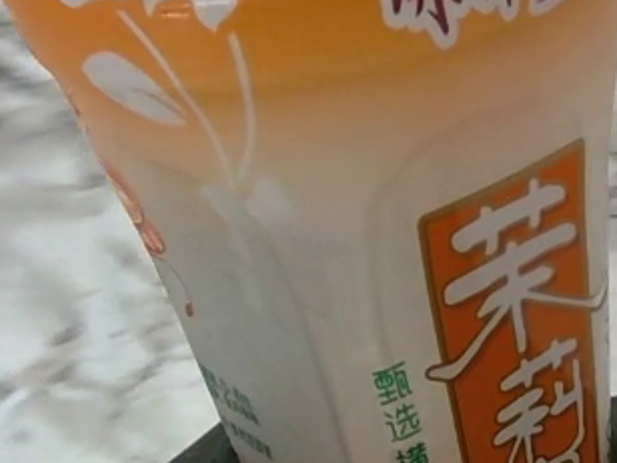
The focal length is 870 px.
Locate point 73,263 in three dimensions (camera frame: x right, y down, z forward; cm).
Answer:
(-8.5, 1.3, 34.4)

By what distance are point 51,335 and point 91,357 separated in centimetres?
1.8

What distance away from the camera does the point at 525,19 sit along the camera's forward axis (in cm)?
6.6

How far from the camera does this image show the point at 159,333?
34.3 cm

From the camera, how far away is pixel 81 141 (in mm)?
321

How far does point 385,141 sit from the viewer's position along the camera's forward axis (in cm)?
6.8

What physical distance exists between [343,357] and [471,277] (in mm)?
14

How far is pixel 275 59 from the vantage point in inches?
2.56

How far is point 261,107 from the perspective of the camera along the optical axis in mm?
67

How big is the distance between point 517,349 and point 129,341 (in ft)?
0.929

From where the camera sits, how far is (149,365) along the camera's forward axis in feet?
1.153

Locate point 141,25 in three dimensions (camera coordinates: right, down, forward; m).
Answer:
(-0.011, -0.015, 0.067)

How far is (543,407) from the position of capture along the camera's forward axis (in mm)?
88

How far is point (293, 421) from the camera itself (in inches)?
3.43

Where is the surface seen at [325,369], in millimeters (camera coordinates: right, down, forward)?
(2, 13, 81)

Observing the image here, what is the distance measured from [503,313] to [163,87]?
0.117ft
